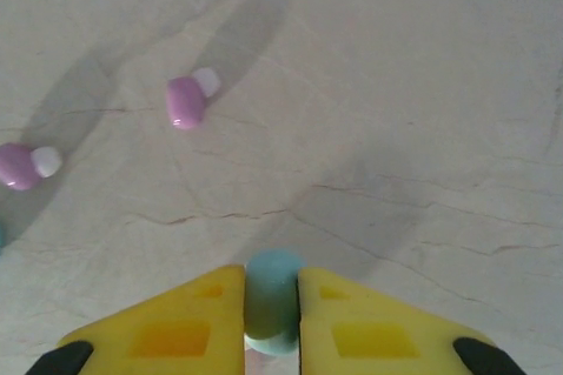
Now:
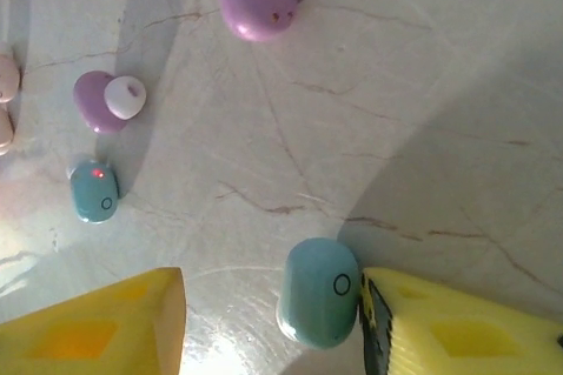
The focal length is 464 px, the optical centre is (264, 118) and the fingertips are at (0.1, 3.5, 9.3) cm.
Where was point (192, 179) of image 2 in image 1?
[101, 215]
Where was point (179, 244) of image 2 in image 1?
[77, 267]
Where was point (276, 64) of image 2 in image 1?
[182, 140]
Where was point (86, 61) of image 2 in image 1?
out of view
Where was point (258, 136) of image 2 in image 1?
[165, 181]
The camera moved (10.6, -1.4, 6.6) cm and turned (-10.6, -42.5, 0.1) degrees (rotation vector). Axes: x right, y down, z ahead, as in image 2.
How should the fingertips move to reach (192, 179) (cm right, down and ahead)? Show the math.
Match in image 1: (101, 215)
Lens distortion: small
With the camera's turn undone = (101, 215) rotated by (10.6, 42.5, -0.1) degrees = (463, 125)
Shift in x = 463 - 192 = 271 px
Pixels from centre = 463 - 264 = 199 px
Depth = (focal length × move right - pixels from centre × move ahead) / shift = (464 × 10.6 - 199 × 6.6) / 271 = (4918.4 - 1313.4) / 271 = 3605 / 271 = 13.3 cm
Right of the camera = (x - centre x) × depth / focal length = (192 - 264) × 13.3 / 464 = -2.1 cm
Down from the camera = (y - centre y) × depth / focal length = (179 - 118) × 13.3 / 464 = 1.7 cm
Offset = (right, down, depth) - fingertips = (-2.1, 1.7, 13.3) - (0.1, 3.5, 9.3) = (-2.2, -1.8, 4.0) cm
Is that point where the fingertips would close? no
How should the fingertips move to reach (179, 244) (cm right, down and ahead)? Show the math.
Match in image 1: (77, 267)
Lens distortion: small
With the camera's turn undone = (77, 267) rotated by (10.6, 42.5, -0.1) degrees = (439, 172)
Shift in x = 439 - 179 = 260 px
Pixels from centre = 439 - 264 = 175 px
Depth = (focal length × move right - pixels from centre × move ahead) / shift = (464 × 10.6 - 175 × 6.6) / 260 = (4918.4 - 1155) / 260 = 3763.4 / 260 = 14.5 cm
Right of the camera = (x - centre x) × depth / focal length = (179 - 264) × 14.5 / 464 = -2.7 cm
Down from the camera = (y - centre y) × depth / focal length = (244 - 118) × 14.5 / 464 = 3.9 cm
Offset = (right, down, depth) - fingertips = (-2.7, 3.9, 14.5) - (0.1, 3.5, 9.3) = (-2.8, 0.4, 5.2) cm
Is that point where the fingertips would close? no
